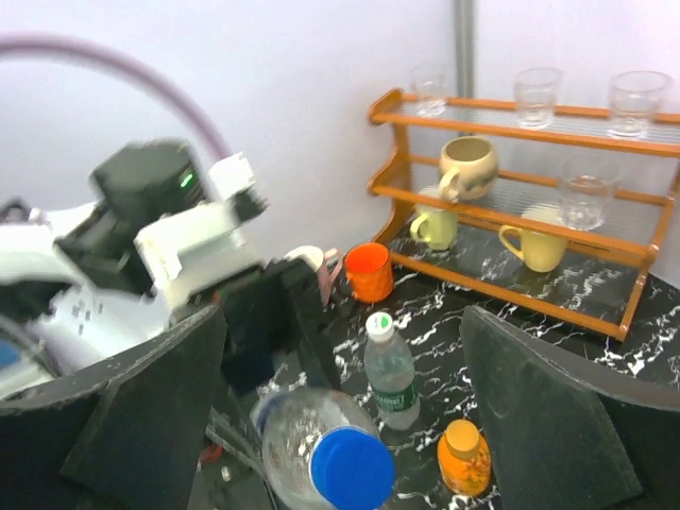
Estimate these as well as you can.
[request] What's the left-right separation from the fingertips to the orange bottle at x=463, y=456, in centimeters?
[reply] 14.1 right
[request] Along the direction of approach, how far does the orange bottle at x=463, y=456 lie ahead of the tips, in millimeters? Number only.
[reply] 53
